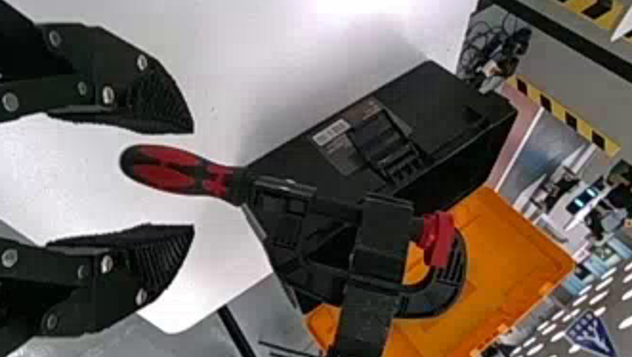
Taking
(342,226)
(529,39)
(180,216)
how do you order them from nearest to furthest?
(342,226)
(180,216)
(529,39)

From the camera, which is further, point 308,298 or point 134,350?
point 134,350

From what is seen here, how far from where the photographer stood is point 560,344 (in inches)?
201.26

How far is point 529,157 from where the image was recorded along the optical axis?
3.91 meters

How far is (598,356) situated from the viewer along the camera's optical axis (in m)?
4.71

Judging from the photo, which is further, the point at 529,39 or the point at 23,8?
the point at 529,39

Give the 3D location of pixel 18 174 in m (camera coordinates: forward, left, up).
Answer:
(0.344, 0.245, 0.003)

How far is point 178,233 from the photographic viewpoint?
0.17m

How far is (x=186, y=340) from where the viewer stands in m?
2.42

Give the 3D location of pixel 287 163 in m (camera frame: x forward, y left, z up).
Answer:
(0.502, 0.034, 0.018)

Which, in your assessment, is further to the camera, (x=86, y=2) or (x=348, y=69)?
(x=348, y=69)

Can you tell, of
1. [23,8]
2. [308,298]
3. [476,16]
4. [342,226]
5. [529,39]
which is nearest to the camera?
[23,8]

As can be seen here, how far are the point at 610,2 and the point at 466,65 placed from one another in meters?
0.72

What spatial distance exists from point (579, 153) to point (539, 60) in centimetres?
290.8

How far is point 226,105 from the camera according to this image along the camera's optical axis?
42.7 centimetres

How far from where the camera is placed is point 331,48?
459mm

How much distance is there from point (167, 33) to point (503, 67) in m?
2.55

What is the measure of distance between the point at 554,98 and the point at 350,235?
7.728ft

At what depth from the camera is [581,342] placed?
15.936ft

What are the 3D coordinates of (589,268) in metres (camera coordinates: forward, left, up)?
(6.400, -4.317, -1.422)

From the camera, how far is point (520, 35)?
233.7 centimetres

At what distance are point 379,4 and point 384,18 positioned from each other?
23 millimetres

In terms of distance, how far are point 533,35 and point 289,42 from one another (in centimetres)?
248.4
